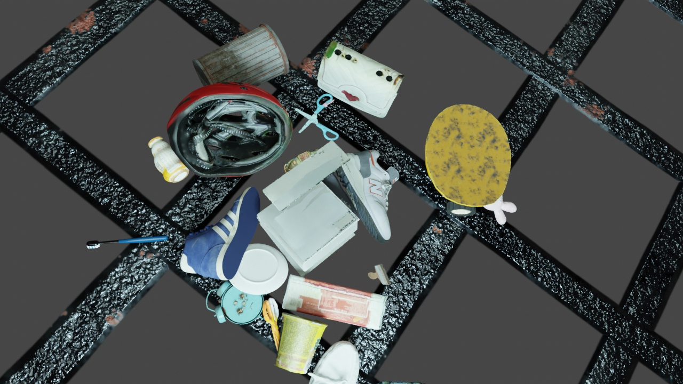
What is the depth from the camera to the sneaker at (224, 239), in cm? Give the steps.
Edge pixels: (251, 187), (209, 278)
True size parallel to the image plane: about 22.2 cm
Apparent size = sqrt((251 - 209)^2 + (278 - 187)^2) = 100 px
Focal length: about 490 px
Distance from the camera = focal length * true size / apparent size = 490 * 22.2 / 100 = 108.8 cm
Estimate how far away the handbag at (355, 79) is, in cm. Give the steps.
Edge pixels: (321, 60), (396, 97)
True size parallel to the image plane: about 20.7 cm
Apparent size = sqrt((396 - 321)^2 + (97 - 60)^2) = 84 px
Distance from the camera = focal length * true size / apparent size = 490 * 20.7 / 84 = 120.8 cm
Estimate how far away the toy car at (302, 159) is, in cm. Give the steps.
Edge pixels: (284, 171), (316, 149)
True size parallel to the image plane: about 9.3 cm
Apparent size = sqrt((316 - 284)^2 + (171 - 149)^2) = 39 px
Distance from the camera = focal length * true size / apparent size = 490 * 9.3 / 39 = 116.8 cm
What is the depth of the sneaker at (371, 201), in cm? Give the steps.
Edge pixels: (346, 154), (391, 233)
True size parallel to the image plane: about 21.5 cm
Apparent size = sqrt((391 - 346)^2 + (233 - 154)^2) = 91 px
Distance from the camera = focal length * true size / apparent size = 490 * 21.5 / 91 = 115.8 cm
